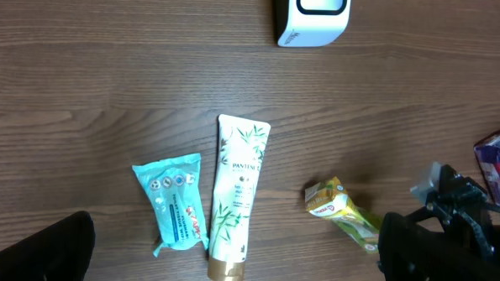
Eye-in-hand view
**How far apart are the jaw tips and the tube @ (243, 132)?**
That's about 28.1cm.

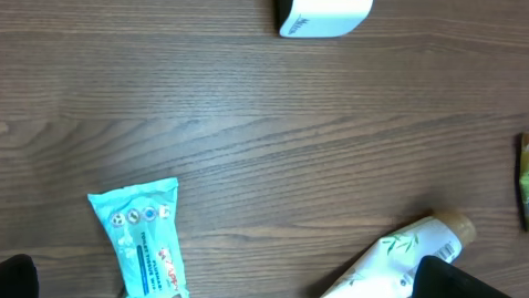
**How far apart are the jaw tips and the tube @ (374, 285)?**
That's about 36.1cm.

